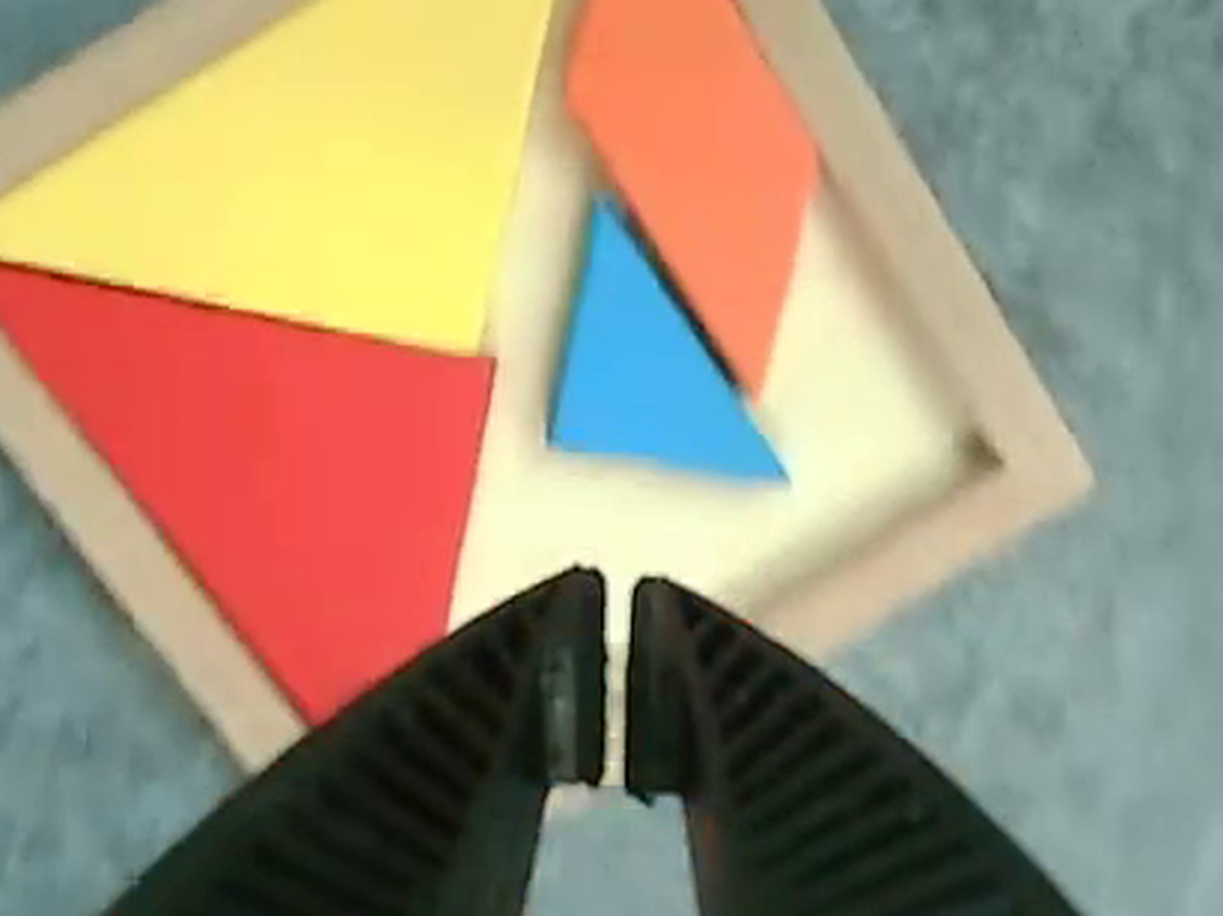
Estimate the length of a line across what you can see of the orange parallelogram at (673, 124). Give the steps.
Real size ~ 2.5 cm
Edge pixels: (605, 165), (766, 69)
Size in the image = sqrt((766 - 605)**2 + (165 - 69)**2) = 187 px
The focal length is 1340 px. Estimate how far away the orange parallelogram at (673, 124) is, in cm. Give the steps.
Distance from the camera = focal length * real size / size in the image = 1340 * 2.5 / 187 = 17.9 cm
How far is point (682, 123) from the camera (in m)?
0.176
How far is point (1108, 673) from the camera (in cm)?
20.4
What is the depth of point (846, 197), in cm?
18.2
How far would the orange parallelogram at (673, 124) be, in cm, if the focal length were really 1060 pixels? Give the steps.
Distance from the camera = focal length * real size / size in the image = 1060 * 2.5 / 187 = 14.2 cm
